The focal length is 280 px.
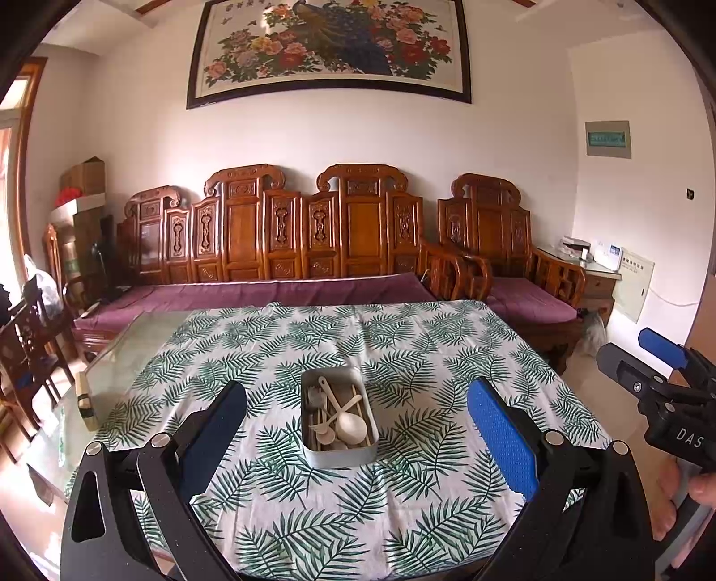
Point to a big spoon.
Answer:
[350, 427]

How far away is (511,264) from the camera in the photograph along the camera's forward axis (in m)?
1.603

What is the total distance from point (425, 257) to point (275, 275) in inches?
33.85

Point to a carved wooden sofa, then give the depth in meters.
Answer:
[278, 242], 1.495 meters

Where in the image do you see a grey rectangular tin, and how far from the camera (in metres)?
(339,457), 0.374 metres

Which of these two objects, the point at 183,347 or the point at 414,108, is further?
the point at 414,108

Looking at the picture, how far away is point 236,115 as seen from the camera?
125.4cm

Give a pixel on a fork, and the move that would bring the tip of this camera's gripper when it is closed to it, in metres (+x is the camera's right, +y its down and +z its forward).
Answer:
[323, 426], offset (-0.060, 0.181, 0.322)

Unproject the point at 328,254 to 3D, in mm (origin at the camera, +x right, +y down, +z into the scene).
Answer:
(-165, -281, 1528)

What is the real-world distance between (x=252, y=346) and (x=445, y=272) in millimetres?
881

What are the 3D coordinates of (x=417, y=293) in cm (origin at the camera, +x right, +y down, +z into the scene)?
(29.2, -5.2, 132.4)

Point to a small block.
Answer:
(85,400)

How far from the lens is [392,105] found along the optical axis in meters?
1.315

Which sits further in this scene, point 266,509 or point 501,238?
point 501,238

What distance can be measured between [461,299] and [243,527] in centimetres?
105.6

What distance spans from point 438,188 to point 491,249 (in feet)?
1.674

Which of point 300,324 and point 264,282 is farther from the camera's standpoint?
point 264,282

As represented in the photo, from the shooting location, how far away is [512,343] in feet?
2.364

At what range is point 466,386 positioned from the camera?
0.571m

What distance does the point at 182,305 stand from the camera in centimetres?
119.1

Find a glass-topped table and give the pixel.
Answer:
[148,331]

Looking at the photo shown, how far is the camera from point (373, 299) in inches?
49.87

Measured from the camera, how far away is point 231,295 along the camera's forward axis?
4.266 ft
